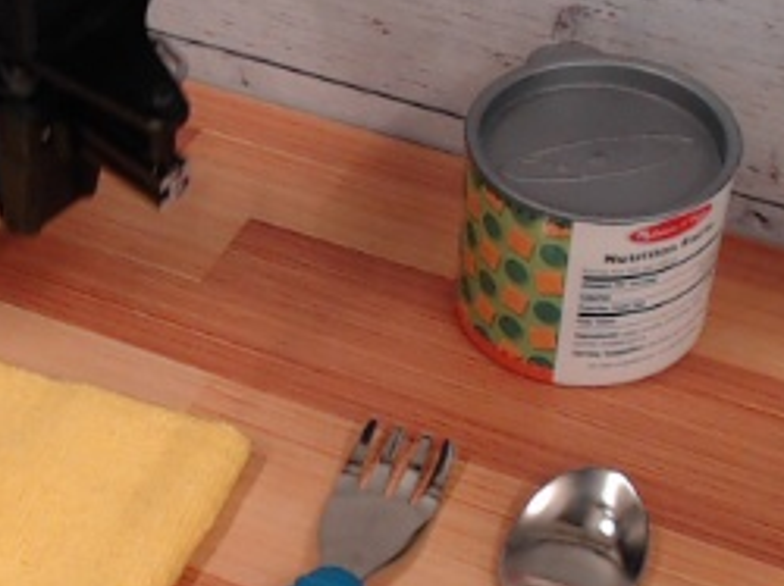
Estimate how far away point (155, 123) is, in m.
0.430
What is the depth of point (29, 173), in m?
0.465
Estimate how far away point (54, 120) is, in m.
0.453
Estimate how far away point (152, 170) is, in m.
0.444
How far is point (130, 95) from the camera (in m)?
0.433
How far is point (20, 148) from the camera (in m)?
0.461
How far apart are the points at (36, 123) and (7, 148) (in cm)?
1.9
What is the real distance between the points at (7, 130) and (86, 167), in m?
0.036
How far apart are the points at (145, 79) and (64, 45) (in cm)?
2.2
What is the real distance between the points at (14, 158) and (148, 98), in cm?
4.9
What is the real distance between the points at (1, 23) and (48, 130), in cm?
2.8
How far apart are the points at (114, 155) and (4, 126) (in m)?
0.030
